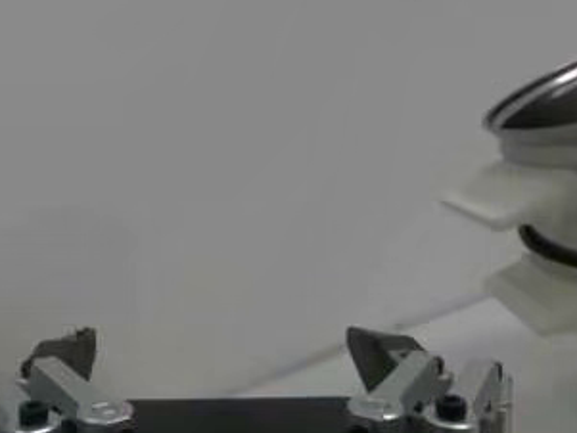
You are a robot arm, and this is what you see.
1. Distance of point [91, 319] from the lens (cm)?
69.3 cm.
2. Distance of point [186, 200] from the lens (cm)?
67.4 cm.
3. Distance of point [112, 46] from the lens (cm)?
64.1 cm.
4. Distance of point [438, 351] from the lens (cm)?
63.6 cm.
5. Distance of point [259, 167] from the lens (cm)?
67.3 cm.
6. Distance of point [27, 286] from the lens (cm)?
68.2 cm.
